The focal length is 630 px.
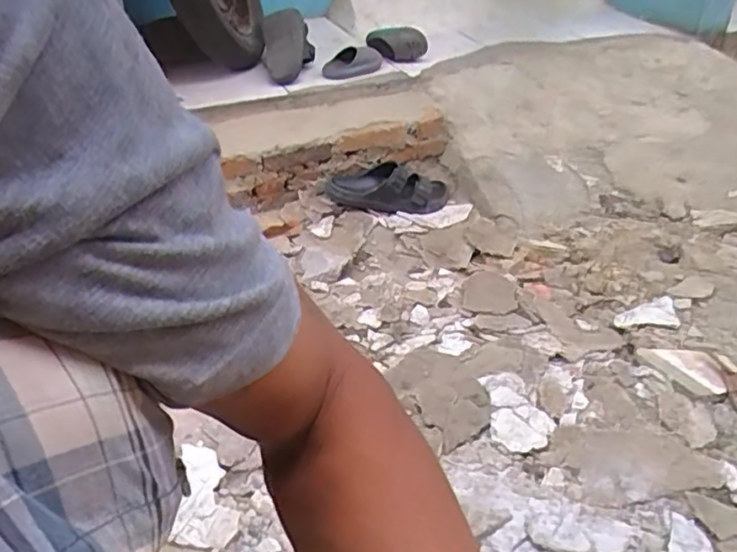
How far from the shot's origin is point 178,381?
0.217m

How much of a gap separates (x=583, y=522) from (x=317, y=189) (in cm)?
81.4

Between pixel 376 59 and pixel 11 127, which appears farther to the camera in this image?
pixel 376 59

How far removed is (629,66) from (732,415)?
3.504 ft

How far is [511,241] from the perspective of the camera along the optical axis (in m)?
1.238

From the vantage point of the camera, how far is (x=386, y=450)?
291mm

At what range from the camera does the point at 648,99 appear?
153.1cm

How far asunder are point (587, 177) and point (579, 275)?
335 millimetres

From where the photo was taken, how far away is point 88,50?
18.1cm

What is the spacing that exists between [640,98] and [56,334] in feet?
5.302

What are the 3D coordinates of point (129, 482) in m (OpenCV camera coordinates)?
(-0.078, 0.068, 0.205)

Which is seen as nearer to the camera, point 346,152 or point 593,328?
point 593,328

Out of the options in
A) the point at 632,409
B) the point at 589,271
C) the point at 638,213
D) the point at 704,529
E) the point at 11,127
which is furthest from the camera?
the point at 638,213

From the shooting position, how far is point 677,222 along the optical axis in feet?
4.138

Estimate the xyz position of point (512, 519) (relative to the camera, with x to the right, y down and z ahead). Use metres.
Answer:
(0.151, 0.255, 0.657)

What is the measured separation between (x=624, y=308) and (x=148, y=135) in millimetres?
926

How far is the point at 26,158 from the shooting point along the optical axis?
6.81 inches

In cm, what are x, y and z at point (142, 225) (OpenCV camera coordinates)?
(-7.1, -1.6, 19.7)

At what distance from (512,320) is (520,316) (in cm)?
1.4

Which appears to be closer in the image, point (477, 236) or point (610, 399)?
point (610, 399)

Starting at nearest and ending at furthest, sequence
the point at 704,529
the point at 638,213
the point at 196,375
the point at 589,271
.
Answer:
the point at 196,375 < the point at 704,529 < the point at 589,271 < the point at 638,213

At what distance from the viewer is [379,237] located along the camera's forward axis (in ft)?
4.079

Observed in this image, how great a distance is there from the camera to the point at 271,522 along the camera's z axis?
0.669 m
